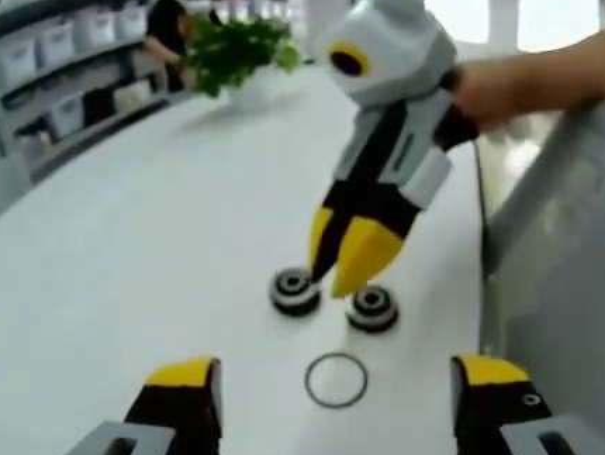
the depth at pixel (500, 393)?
Approx. 3 inches
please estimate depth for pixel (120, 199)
Approx. 19 inches
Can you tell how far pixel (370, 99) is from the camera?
Approx. 7 inches
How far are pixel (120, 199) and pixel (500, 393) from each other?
Approx. 23 inches
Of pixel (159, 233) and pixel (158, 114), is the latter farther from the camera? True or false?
True
